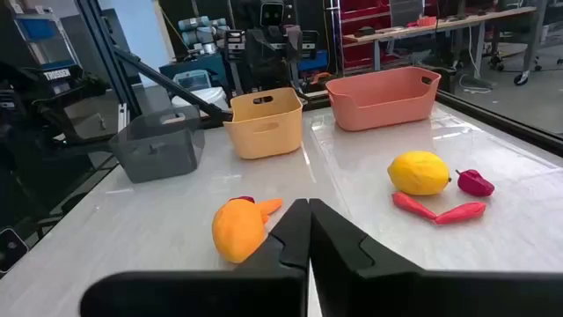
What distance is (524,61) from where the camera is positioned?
3.096 m

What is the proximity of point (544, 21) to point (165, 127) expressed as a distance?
3.897m

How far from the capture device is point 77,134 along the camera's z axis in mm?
766

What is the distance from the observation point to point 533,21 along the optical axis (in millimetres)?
2914

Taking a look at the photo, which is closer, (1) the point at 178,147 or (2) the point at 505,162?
(2) the point at 505,162

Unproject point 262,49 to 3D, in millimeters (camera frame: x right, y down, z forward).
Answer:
(-35, -201, 519)

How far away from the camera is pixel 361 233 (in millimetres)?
76

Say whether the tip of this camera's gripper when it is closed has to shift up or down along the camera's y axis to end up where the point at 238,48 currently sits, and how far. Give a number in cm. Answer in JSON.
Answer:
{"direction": "up", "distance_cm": 23.0}

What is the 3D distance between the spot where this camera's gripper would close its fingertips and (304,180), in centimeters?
30.8

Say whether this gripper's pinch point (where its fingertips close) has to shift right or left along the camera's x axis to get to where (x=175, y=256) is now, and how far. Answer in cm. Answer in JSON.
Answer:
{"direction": "left", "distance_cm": 12.8}

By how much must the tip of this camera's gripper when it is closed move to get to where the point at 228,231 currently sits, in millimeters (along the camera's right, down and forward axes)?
(-63, 51, 169)

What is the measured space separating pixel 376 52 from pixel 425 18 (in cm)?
66.7

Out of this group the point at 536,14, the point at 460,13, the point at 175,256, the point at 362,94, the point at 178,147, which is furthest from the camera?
the point at 460,13

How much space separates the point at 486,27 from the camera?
10.665ft

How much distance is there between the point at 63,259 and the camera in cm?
33.8

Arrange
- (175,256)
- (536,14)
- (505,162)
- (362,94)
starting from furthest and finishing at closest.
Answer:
(536,14), (362,94), (505,162), (175,256)

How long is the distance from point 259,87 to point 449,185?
19.25 inches

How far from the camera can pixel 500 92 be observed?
115.51 inches

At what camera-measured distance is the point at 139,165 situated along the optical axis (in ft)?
1.625

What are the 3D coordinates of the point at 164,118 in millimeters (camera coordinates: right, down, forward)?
(-267, -95, 650)

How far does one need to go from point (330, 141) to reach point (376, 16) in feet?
12.163

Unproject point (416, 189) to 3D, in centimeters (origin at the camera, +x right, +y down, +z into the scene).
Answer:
(15.9, 3.5, 33.4)

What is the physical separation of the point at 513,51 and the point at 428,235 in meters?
4.388

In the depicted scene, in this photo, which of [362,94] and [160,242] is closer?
[160,242]

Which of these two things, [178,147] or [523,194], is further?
[178,147]

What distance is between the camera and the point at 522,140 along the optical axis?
42.6cm

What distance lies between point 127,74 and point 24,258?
467 millimetres
